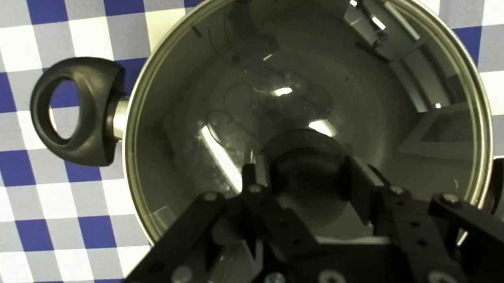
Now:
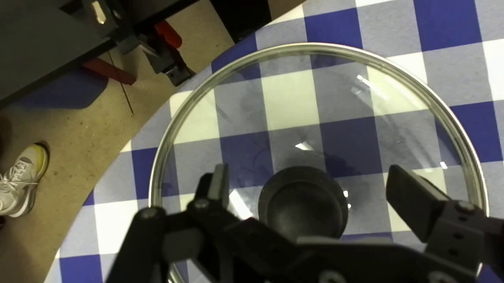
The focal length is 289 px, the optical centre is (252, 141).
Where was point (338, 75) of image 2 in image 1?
out of view
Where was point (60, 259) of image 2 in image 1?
out of view
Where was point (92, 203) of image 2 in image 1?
out of view
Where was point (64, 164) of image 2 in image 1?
out of view
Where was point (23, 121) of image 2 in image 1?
out of view
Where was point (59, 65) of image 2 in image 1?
out of view
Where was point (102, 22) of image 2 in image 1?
out of view
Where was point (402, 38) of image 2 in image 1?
out of view
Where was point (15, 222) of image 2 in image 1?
out of view
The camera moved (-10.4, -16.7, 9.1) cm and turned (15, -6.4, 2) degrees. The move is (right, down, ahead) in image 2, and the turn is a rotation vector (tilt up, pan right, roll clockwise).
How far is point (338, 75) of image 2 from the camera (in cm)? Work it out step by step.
Same point in image 1: out of view, so can't triangulate
Depth by eye ≈ 22.3 cm
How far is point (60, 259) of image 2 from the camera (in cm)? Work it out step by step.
Same point in image 1: out of view, so can't triangulate
Depth by eye ≈ 26.1 cm
